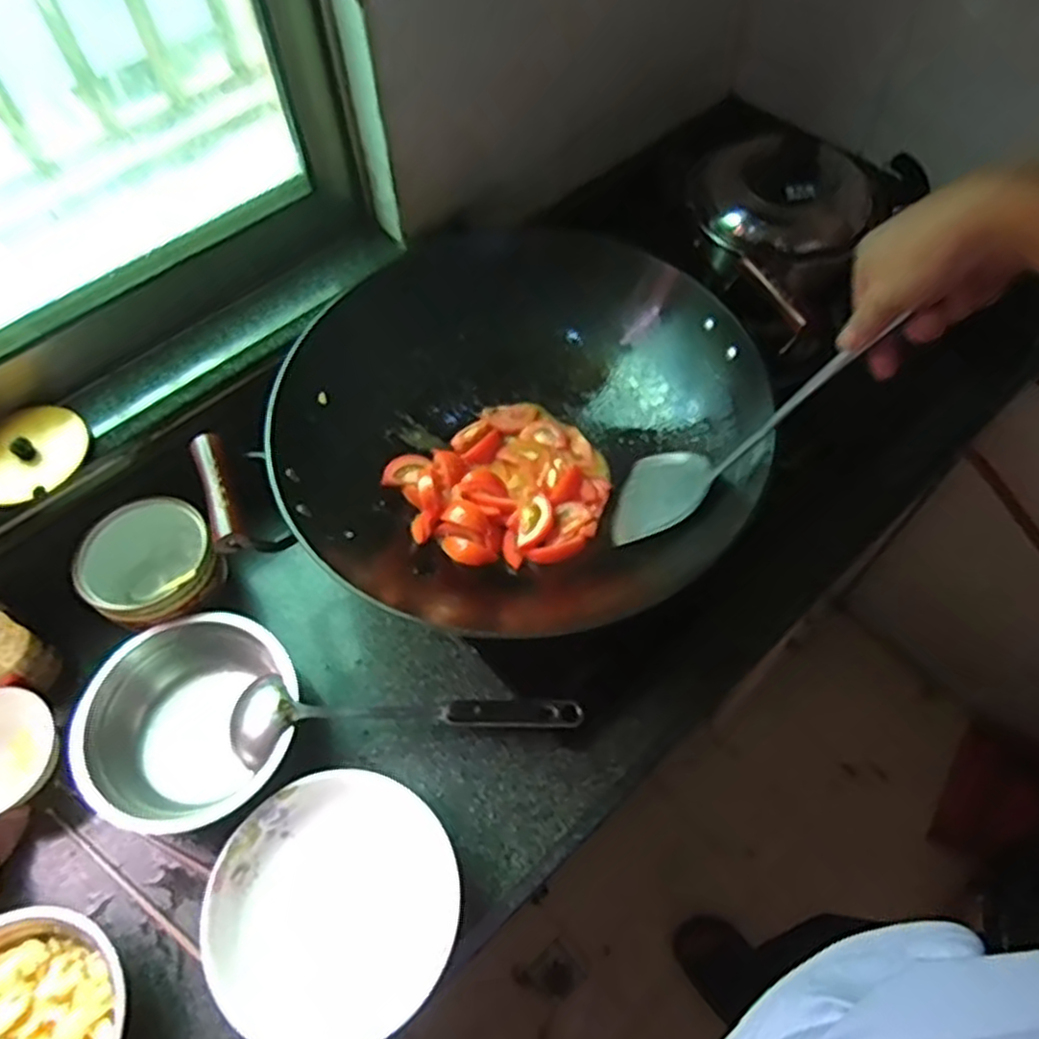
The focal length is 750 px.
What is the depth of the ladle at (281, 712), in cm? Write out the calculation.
Edge pixels: (231, 748), (575, 701)
True size ≈ 31.8 cm
Size in the image = √((575 − 231)² + (748 − 701)²) = 347 px
Depth = focal length × true size ÷ size in the image = 750 × 31.8 ÷ 347 = 68.7 cm
